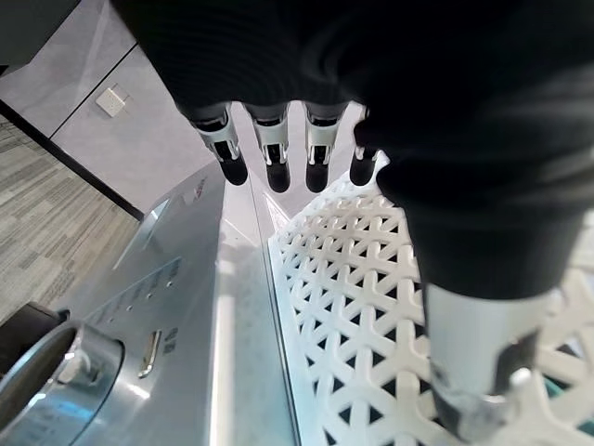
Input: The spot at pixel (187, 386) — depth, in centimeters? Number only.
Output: 7.4
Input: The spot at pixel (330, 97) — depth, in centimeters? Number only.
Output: 7.9
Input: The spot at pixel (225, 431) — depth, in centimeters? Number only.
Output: 6.7
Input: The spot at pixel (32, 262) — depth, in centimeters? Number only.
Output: 79.0
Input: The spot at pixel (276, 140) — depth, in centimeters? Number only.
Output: 15.6
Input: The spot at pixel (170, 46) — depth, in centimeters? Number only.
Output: 6.6
